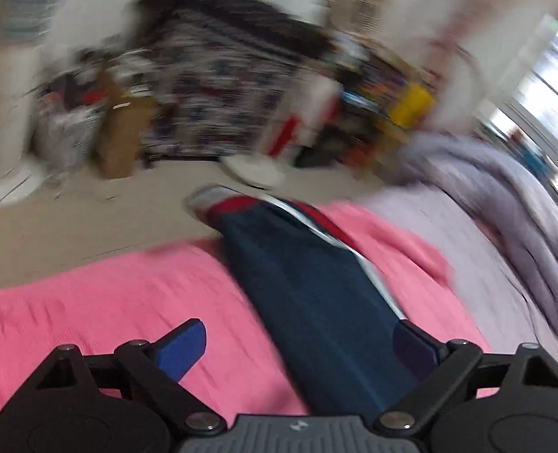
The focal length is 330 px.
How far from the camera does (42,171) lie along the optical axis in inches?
35.34

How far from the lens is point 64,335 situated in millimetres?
143

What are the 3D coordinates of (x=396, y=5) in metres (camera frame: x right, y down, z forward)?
(0.734, -1.479, 1.726)

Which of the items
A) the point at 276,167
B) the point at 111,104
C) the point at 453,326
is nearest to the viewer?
the point at 453,326

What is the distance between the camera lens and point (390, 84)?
5.580 ft

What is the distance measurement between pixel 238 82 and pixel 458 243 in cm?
95.7

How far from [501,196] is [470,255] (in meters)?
0.33

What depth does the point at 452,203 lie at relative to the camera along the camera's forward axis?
79.0 cm

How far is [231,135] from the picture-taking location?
134.2 centimetres

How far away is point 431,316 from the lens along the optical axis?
0.35 meters

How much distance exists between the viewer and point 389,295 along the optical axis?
0.923 ft

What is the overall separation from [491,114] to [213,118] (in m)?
2.54

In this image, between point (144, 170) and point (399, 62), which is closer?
point (144, 170)

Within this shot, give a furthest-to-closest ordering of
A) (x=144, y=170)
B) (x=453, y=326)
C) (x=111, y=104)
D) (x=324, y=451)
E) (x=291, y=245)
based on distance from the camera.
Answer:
(x=144, y=170) > (x=111, y=104) > (x=453, y=326) > (x=291, y=245) > (x=324, y=451)

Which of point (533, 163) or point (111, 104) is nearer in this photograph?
point (111, 104)

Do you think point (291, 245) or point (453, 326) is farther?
point (453, 326)

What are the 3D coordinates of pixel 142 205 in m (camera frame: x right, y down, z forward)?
(-0.461, -0.074, 1.050)

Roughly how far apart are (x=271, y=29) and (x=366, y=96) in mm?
787

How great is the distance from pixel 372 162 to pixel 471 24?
1339 millimetres

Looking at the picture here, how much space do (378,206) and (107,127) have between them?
2.902 ft

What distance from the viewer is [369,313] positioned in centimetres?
25.1

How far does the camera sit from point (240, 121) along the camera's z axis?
1.32 m

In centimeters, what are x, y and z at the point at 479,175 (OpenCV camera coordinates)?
(57.2, -15.5, 81.9)
